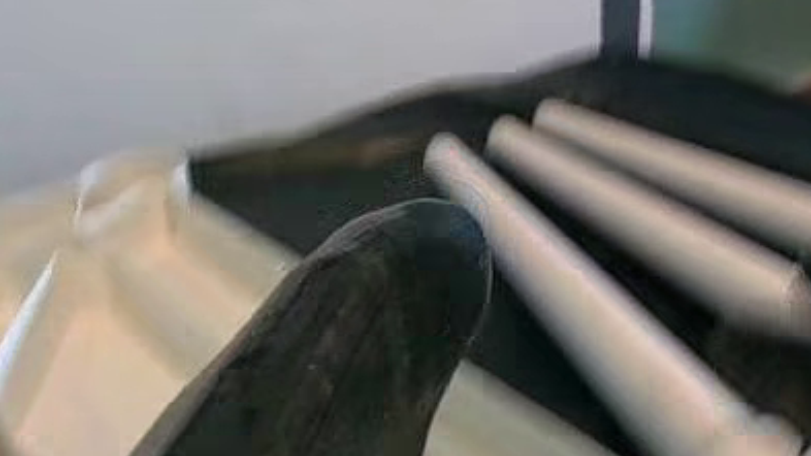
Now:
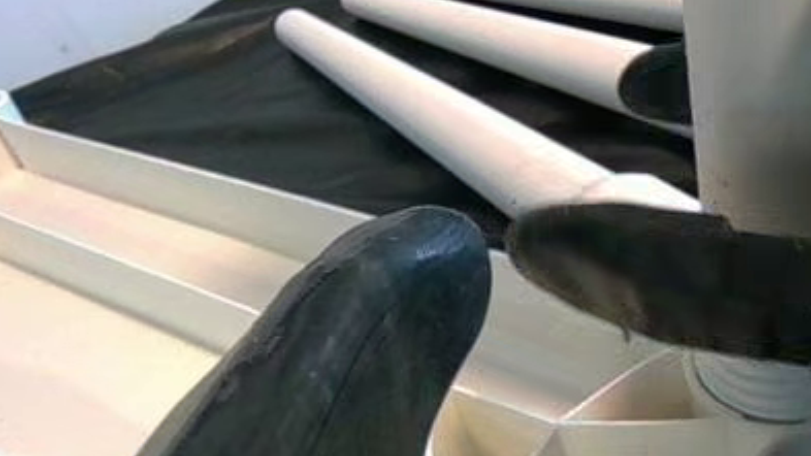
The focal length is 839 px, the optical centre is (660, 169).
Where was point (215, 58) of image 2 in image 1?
[361, 165]
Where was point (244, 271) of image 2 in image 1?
hidden
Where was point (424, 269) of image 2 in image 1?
on the gripper
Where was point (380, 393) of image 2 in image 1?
on the gripper
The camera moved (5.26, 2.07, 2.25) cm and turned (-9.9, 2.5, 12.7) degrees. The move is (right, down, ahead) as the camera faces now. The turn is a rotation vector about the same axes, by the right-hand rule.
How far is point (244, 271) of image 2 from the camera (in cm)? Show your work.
Match in image 1: hidden, so can't triangulate
Depth by eye ≈ 33.2 cm
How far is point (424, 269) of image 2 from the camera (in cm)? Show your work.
Match in image 1: it moves with the camera, so can't triangulate
Depth by eye ≈ 8.3 cm
